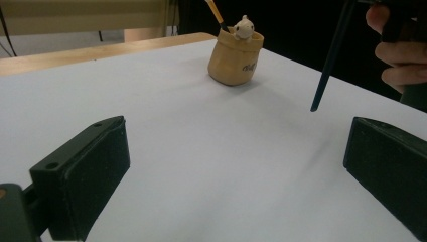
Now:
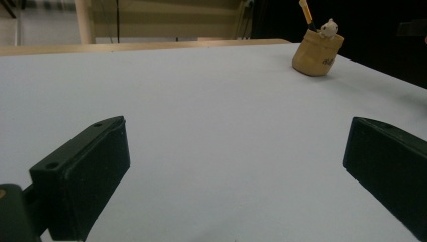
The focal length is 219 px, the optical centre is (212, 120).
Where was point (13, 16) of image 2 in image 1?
out of view
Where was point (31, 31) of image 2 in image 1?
out of view
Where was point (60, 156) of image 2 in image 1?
on the gripper
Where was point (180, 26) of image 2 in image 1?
[96, 18]
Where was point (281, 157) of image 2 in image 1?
out of view
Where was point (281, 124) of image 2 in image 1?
[180, 193]
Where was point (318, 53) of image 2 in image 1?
[236, 59]
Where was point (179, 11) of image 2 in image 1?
[91, 0]
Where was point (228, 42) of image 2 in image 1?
[134, 45]
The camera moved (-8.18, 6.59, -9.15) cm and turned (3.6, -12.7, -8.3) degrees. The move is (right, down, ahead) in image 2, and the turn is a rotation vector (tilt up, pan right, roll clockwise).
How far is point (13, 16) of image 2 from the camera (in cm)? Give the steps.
Same point in image 1: out of view, so can't triangulate
Depth ≈ 238.9 cm
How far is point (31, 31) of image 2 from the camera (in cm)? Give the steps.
Same point in image 1: out of view, so can't triangulate
Depth ≈ 213.6 cm
